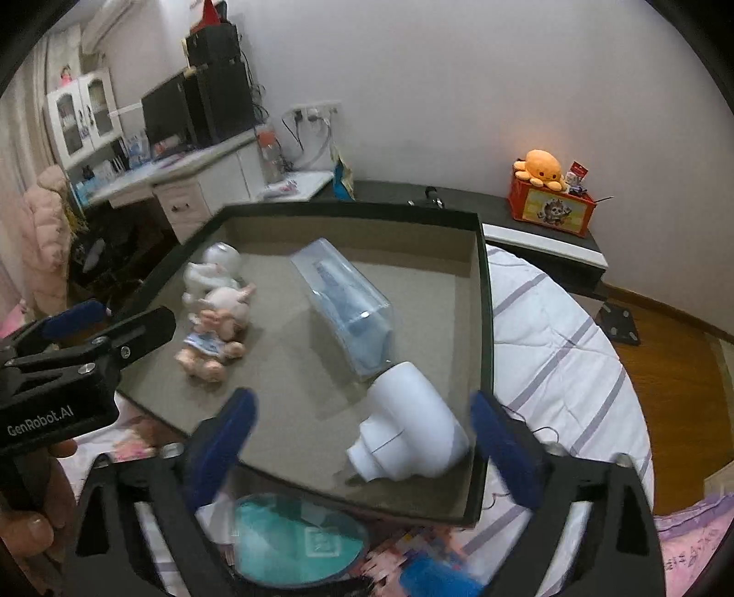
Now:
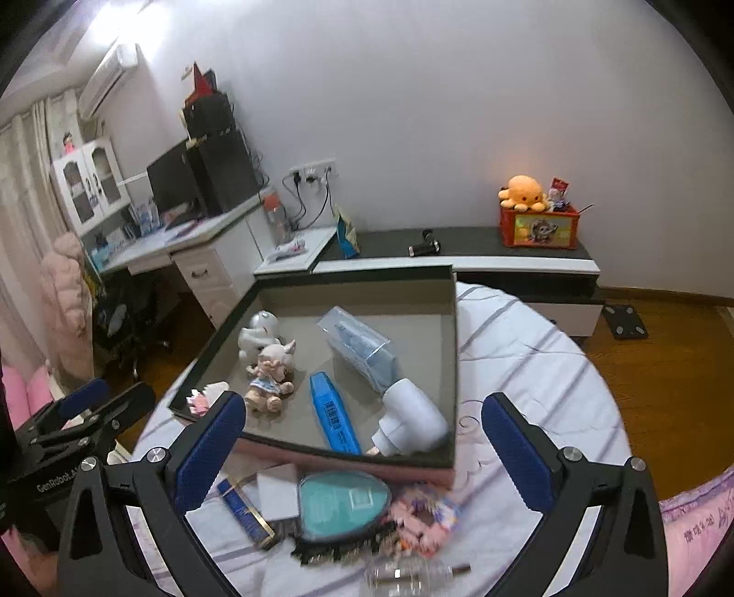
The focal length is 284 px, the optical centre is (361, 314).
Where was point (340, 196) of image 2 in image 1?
[342, 140]
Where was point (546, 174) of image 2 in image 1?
[564, 156]
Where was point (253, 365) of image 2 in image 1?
[197, 314]
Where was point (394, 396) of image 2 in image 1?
[389, 389]
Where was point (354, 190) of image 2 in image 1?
[358, 135]
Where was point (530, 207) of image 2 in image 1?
[546, 184]
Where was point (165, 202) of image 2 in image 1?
[157, 135]
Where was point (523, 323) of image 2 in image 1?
[556, 305]
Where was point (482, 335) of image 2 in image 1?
[507, 312]
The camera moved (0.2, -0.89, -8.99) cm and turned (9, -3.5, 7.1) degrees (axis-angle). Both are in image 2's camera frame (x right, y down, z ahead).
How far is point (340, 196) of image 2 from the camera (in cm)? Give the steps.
Same point in image 1: (342, 140)
Lens distortion: too large to triangulate
Estimated depth ≈ 129.3 cm
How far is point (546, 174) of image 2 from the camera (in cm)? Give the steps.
Same point in image 1: (564, 156)
Lens distortion: too large to triangulate
Estimated depth ≈ 93.9 cm
